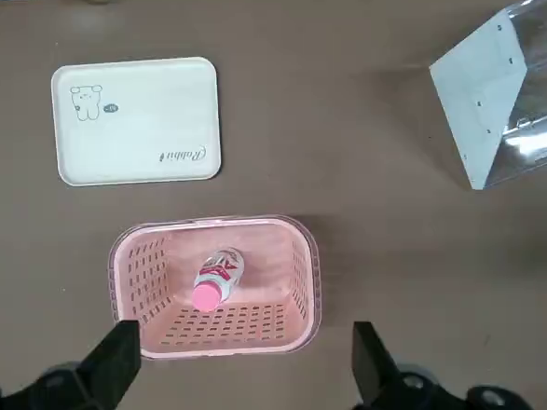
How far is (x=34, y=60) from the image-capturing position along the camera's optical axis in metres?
0.67

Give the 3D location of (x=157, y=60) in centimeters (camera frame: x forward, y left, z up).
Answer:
(66.1, 21.4, 26.7)

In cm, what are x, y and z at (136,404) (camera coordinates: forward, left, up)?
(69.3, 26.8, -39.2)

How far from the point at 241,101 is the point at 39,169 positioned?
0.41 metres

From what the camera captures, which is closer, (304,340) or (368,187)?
(304,340)

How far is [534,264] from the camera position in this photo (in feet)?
2.20

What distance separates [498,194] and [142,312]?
25.84 inches

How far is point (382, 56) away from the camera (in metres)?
0.66

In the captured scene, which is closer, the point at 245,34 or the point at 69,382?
the point at 69,382

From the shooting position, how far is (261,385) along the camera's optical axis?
2.258ft

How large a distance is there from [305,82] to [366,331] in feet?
1.97

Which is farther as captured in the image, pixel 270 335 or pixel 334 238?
pixel 334 238

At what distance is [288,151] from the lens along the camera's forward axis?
0.67 meters

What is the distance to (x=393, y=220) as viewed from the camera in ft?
2.20

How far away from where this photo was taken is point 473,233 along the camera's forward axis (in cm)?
66.9

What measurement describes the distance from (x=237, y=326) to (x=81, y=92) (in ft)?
1.68

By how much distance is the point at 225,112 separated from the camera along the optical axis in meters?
0.67

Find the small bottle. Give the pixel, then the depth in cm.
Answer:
(219, 277), 50.6 cm
